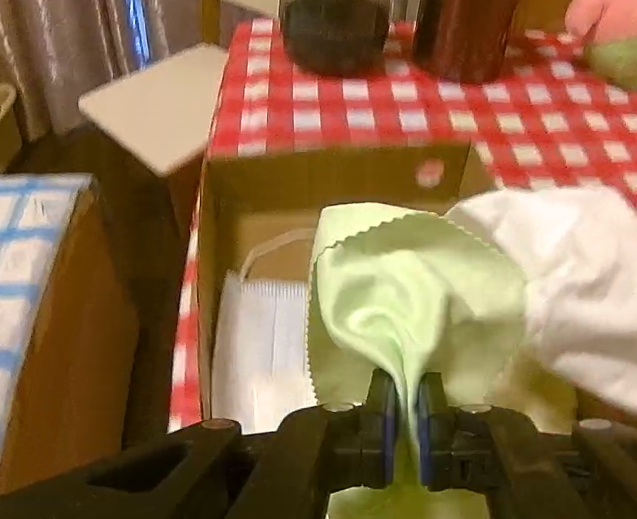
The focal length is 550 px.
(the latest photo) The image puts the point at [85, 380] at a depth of 91.2 centimeters.
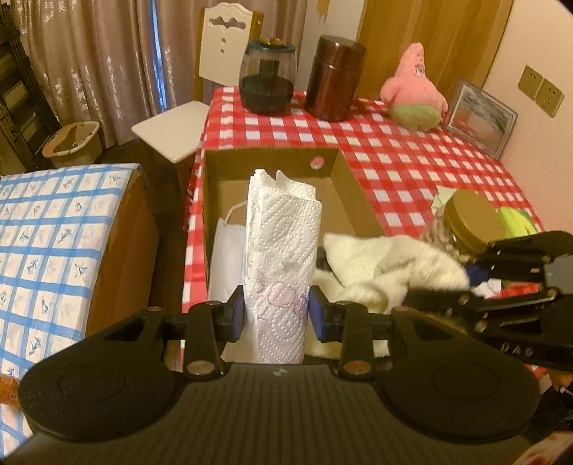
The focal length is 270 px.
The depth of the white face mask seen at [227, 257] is 28.7 centimeters.
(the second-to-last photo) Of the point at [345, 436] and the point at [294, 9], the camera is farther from the point at [294, 9].
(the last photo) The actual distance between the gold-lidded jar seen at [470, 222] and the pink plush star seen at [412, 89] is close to 46.0 centimeters.
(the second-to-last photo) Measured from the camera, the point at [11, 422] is 63.6 centimeters away.
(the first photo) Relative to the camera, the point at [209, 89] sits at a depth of 118.6 centimeters.
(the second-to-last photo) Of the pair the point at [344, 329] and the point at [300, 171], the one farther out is the point at [300, 171].
